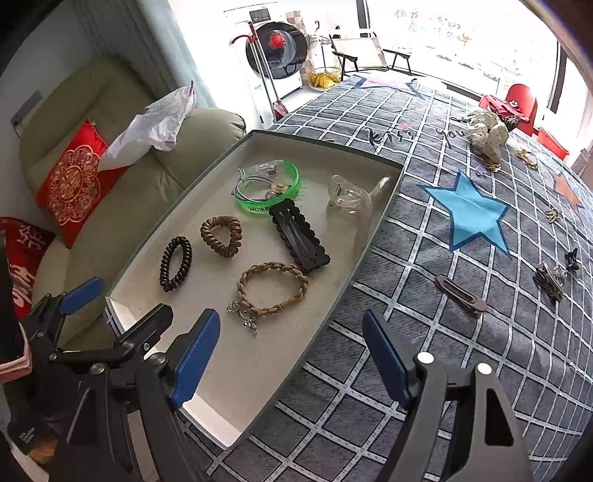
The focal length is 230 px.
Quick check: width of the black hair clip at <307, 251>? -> 3 cm
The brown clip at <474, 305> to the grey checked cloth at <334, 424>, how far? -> 15 cm
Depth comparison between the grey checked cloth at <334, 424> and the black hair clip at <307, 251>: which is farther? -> the black hair clip
